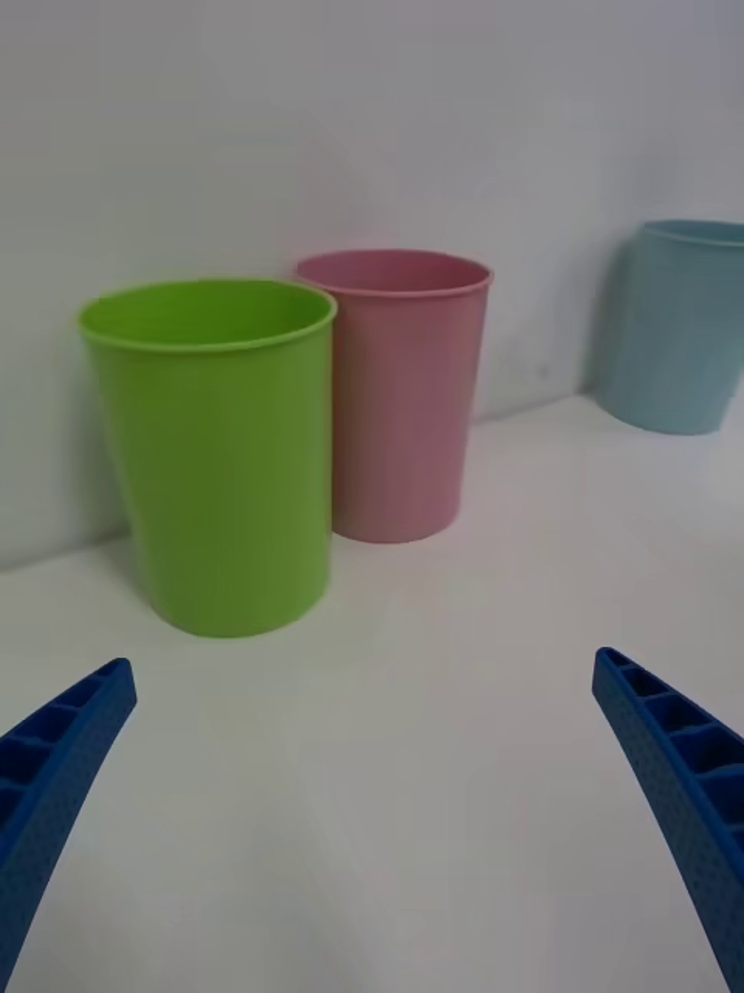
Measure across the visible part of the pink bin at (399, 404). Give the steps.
Actual span: about 26.6 cm
Edge pixels: (392, 250), (392, 543)
Span in pixels = 543 - 250 = 293 px
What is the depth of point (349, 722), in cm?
38.8
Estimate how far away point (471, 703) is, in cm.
40.1
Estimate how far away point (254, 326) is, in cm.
46.8
